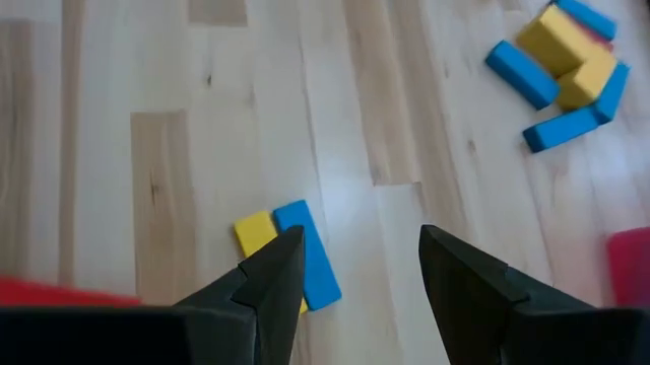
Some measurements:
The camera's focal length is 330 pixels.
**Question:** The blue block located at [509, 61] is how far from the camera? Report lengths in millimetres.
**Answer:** around 314 mm

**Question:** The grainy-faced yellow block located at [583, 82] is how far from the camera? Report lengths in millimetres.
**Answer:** around 309 mm

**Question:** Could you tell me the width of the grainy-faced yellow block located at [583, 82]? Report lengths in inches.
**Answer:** around 1.3 in

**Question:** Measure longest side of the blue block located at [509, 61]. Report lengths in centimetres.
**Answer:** around 7.7 cm

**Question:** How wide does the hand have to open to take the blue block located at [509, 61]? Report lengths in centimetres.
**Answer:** around 3.1 cm

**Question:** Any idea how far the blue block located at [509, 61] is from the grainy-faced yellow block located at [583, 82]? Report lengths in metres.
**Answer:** around 0.072 m

